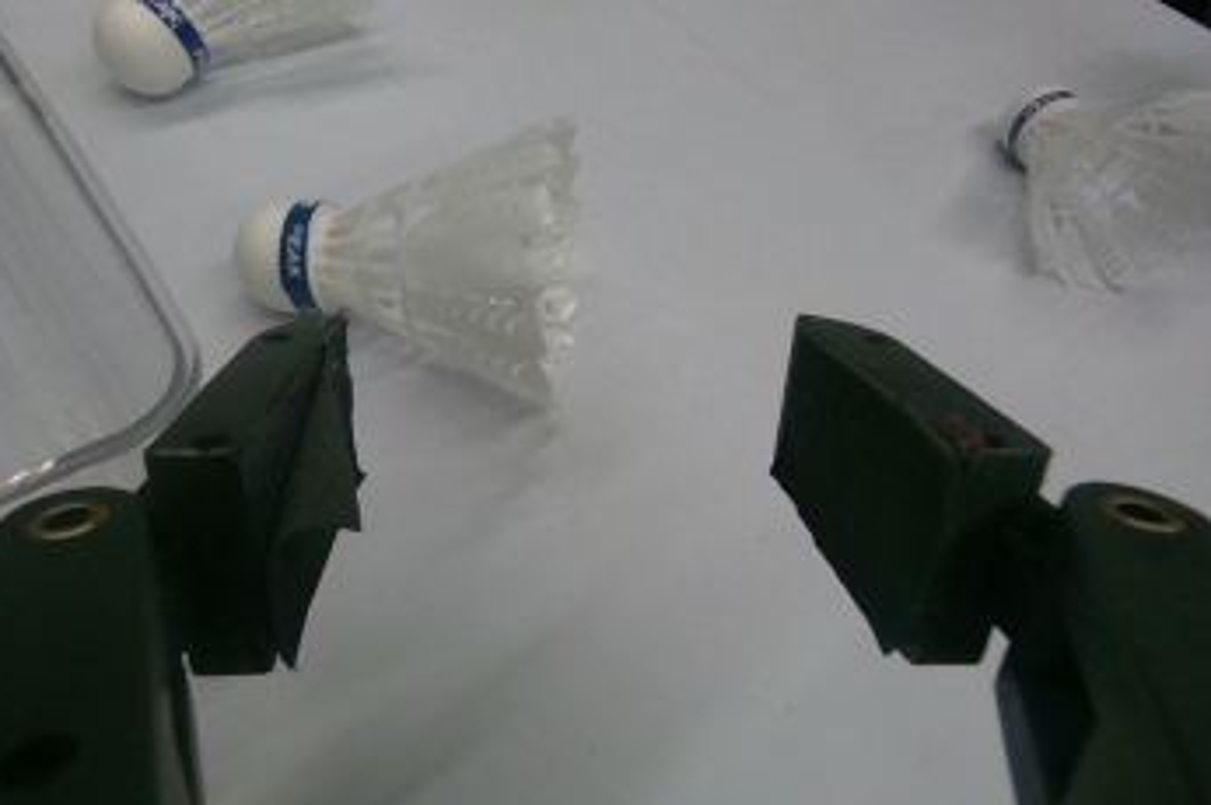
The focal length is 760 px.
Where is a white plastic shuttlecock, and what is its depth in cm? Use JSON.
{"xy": [1142, 166], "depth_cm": 24.2}
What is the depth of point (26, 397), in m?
0.16
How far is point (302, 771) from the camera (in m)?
0.14
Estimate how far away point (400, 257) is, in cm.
15.7
